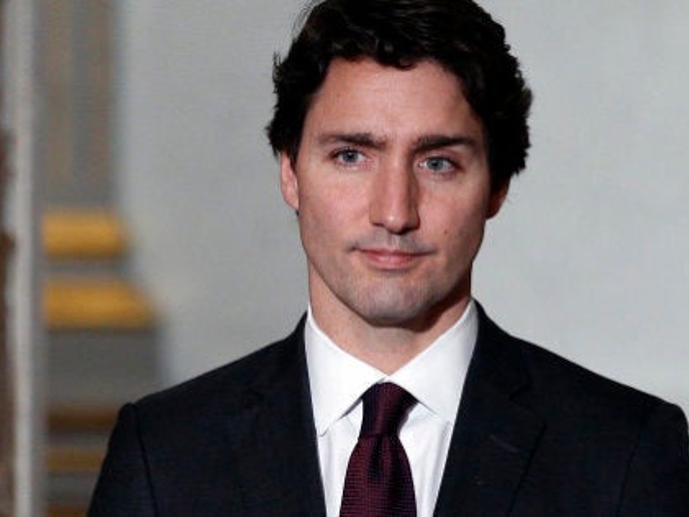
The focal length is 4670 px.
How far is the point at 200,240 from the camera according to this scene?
1038cm

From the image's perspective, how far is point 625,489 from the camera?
150 inches

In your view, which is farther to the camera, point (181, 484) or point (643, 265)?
point (643, 265)

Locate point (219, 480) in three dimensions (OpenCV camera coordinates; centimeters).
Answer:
(-11, 19, 392)

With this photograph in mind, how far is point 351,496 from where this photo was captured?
12.5 ft

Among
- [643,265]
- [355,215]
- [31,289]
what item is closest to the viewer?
[355,215]

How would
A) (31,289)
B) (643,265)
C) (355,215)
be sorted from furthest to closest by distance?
(643,265), (31,289), (355,215)

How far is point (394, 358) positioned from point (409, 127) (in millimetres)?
214

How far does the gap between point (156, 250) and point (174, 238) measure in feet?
0.21

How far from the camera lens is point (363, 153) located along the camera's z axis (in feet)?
12.4

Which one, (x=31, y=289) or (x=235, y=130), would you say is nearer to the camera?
(x=31, y=289)

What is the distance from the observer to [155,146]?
34.0 feet

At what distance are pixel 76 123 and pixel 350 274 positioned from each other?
6731 millimetres

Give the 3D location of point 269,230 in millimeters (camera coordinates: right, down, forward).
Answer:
(-165, -62, 10344)

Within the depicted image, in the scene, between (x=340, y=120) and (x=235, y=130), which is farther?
(x=235, y=130)

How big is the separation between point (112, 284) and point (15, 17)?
14.4 ft

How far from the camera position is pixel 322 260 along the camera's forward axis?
379cm

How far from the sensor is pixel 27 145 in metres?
6.19

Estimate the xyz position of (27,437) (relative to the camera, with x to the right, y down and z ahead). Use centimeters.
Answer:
(-42, 24, 616)

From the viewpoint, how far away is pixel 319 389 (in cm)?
391

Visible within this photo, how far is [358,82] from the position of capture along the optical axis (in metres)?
3.81

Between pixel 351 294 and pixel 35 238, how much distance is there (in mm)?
2541

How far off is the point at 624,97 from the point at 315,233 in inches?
253
